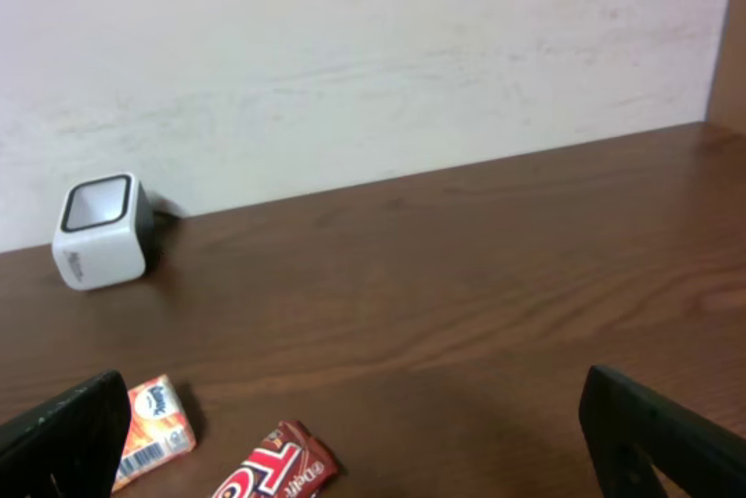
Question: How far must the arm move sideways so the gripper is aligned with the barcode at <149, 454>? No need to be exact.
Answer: 12 cm to the left

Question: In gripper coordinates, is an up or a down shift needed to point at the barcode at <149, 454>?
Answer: Down

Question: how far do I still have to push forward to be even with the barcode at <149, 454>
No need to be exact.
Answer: Approx. 12 cm

